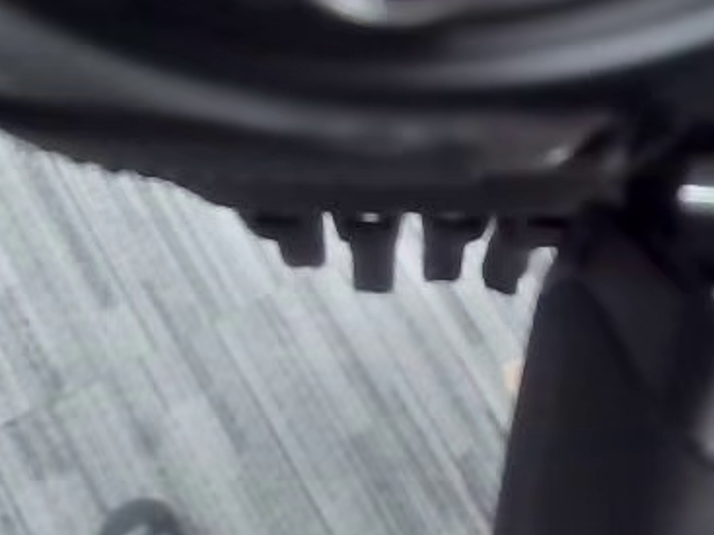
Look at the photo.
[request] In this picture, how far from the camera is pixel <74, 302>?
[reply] Close to 50.3 cm.
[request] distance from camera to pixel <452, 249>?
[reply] I'd say 12.5 cm.
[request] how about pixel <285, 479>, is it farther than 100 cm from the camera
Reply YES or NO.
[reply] NO
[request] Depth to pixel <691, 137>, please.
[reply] The camera is 4.6 cm from pixel <691, 137>.
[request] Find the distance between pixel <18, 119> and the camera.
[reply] Its depth is about 5.3 cm.
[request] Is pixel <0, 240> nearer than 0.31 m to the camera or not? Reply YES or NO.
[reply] NO
